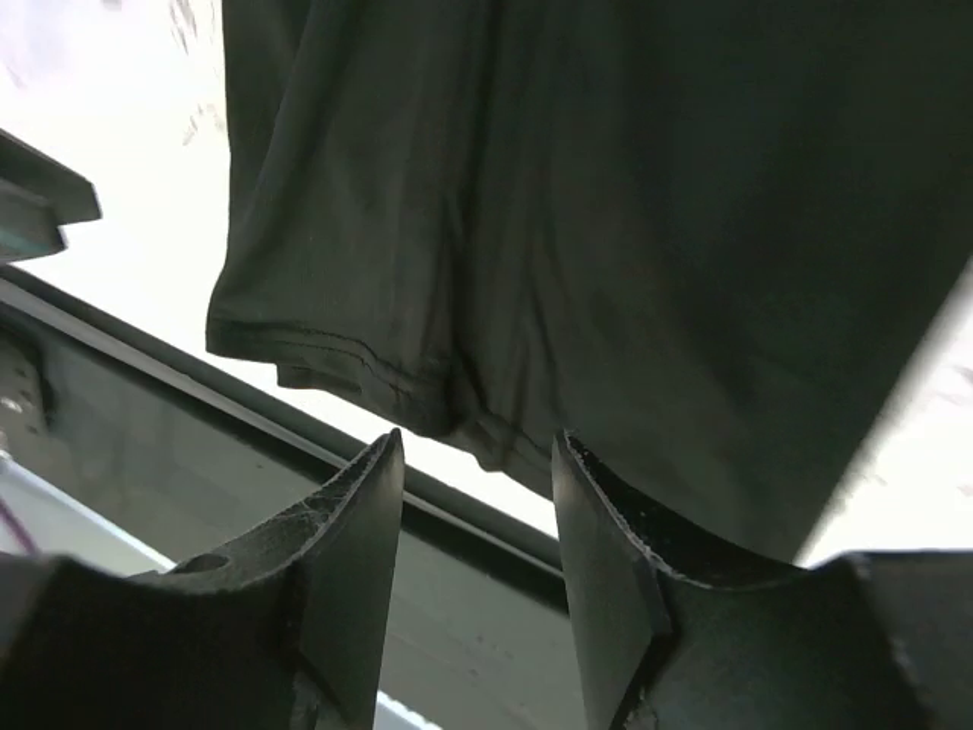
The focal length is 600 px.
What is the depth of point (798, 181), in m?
0.146
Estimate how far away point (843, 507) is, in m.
0.177
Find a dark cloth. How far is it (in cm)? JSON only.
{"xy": [666, 228], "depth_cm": 16.3}
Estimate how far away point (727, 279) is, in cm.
16.2
